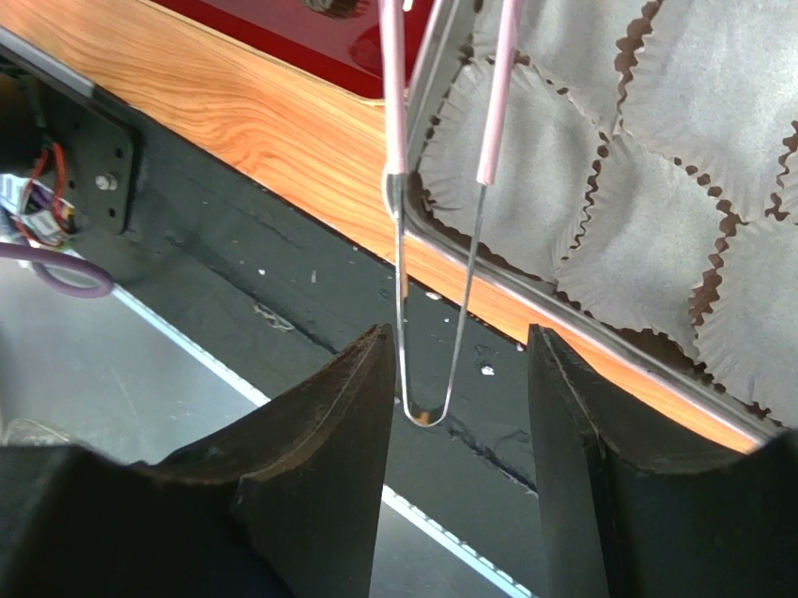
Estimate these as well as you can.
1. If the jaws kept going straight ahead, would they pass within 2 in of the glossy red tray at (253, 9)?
no
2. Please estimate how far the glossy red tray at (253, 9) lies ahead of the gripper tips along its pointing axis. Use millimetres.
204 mm
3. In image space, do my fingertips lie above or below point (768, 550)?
above
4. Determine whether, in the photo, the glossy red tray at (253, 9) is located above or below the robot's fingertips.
above
